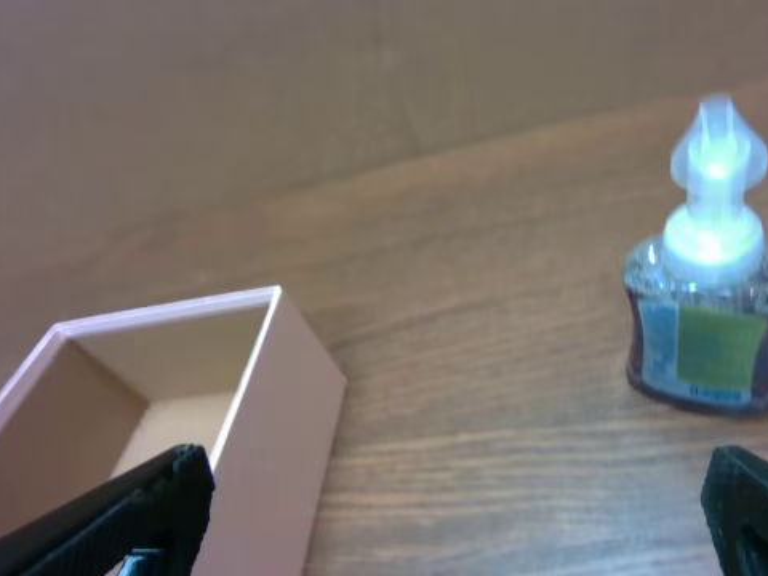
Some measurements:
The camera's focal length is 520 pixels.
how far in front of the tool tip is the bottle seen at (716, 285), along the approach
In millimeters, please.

142

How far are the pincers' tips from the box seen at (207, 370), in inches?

14.1

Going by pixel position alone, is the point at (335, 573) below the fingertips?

yes

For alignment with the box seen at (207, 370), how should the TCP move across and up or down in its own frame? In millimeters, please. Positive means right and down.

(-189, 154)

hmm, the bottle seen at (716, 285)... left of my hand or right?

right

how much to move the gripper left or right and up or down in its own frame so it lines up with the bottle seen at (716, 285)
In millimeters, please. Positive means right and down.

(119, 26)

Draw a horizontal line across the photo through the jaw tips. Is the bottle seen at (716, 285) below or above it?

above

